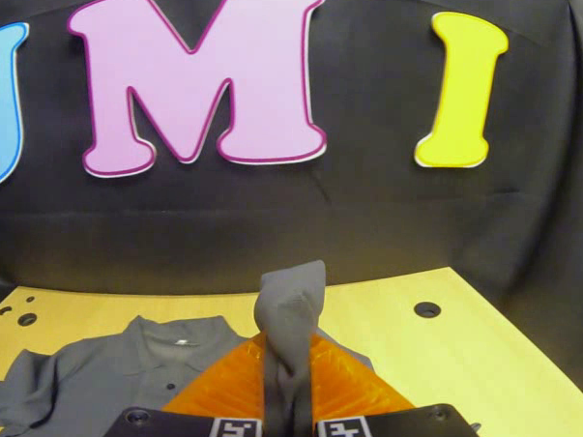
Question: What's the camera's distance to the grey collared shirt at 94,388?
Answer: 334 mm

Question: Given the surface at 357,205 and the surface at 314,43, return the one farther from the camera.
Answer: the surface at 357,205

Question: Please report the distance between the lens and the wooden table at 490,368.
Answer: 351 mm

